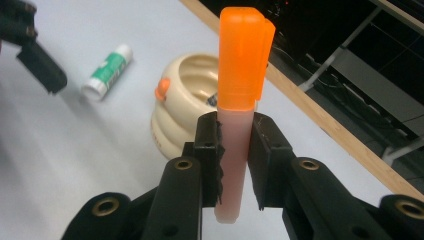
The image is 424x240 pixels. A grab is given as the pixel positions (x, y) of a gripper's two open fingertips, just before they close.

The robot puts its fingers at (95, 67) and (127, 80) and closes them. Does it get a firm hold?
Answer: Yes

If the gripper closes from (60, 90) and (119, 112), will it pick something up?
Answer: No

